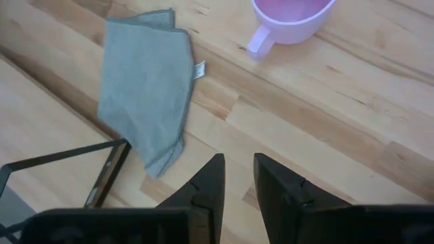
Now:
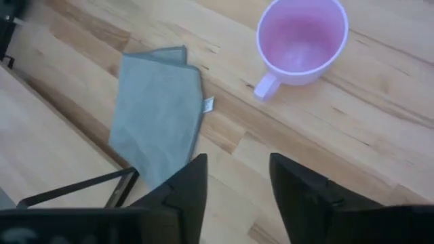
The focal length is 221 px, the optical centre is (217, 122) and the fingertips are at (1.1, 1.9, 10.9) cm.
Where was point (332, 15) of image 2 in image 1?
out of view
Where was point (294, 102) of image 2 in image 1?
[288, 63]
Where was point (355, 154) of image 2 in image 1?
[350, 113]
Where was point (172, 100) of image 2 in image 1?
[161, 67]
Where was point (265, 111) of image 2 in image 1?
[258, 74]
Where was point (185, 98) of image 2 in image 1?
[175, 64]
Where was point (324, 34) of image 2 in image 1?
out of view
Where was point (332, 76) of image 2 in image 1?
[327, 34]
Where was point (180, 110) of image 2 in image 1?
[170, 78]
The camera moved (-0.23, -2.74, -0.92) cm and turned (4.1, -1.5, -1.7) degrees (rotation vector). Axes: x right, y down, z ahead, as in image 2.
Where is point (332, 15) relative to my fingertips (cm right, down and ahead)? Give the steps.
Match in image 1: out of view, so can't triangulate
Estimated depth: about 22.1 cm
Right of the camera: about 11.7 cm
Down from the camera: about -10.9 cm
From the fingertips = (right, down, depth) - fingertips = (11.7, -10.9, 22.1) - (1.1, 1.9, 10.9) = (10.6, -12.8, 11.2) cm
If I closed now, would that point be between the fingertips? no
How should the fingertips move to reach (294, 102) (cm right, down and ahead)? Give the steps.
Match in image 1: (288, 63)
Lens distortion: small
With the camera's turn undone = (288, 63) rotated by (-4.1, 1.5, 1.7) degrees = (295, 81)
Disparity in y = 81 - 102 = -21 px
Pixels from centre = 81 - 122 = -41 px
Depth = (focal length * move down - pixels from centre * move ahead) / disparity = (221 * (-2.74) - (-41) * (-0.92)) / (-21) = (-605.54 - 37.72) / (-21) = -643.26 / (-21) = 30.6 cm
Right of the camera = (x - centre x) * depth / focal length = (294 - 217) * 30.6 / 221 = 10.7 cm
Down from the camera = (y - centre y) * depth / focal length = (102 - 122) * 30.6 / 221 = -2.8 cm
From the fingertips = (right, down, depth) - fingertips = (10.7, -2.8, 30.6) - (1.1, 1.9, 10.9) = (9.6, -4.7, 19.7) cm
If I closed now, would that point be between the fingertips? no
